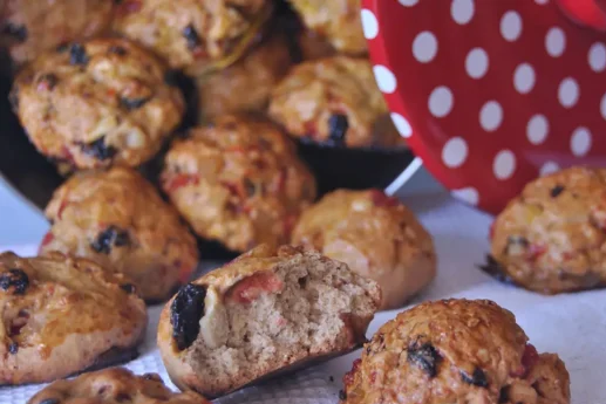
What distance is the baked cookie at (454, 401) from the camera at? 302 millimeters
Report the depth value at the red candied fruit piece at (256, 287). 328 millimeters
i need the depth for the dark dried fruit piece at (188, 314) 321 millimeters
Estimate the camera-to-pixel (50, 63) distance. 415 millimeters
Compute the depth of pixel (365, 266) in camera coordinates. 384 millimeters
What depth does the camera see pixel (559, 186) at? 408 millimeters
